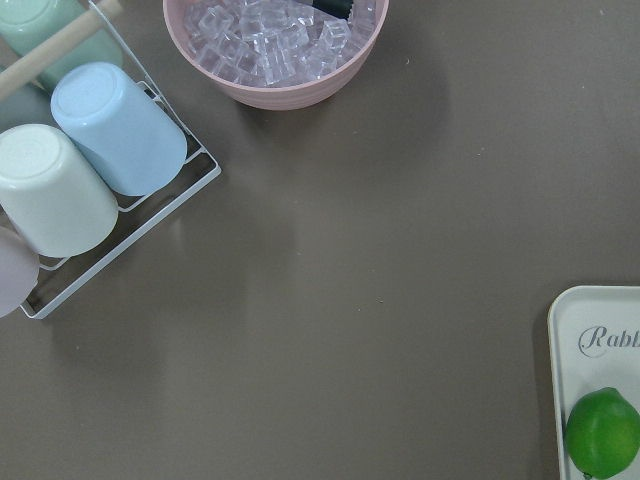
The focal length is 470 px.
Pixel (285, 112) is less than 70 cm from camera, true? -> yep
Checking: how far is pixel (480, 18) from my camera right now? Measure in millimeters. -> approximately 498 mm
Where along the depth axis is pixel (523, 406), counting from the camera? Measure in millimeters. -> approximately 405 mm
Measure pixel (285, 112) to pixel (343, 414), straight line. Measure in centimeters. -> approximately 30.0 cm
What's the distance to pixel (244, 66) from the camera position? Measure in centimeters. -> approximately 42.1 cm
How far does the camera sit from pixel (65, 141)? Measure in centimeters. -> approximately 31.7 cm
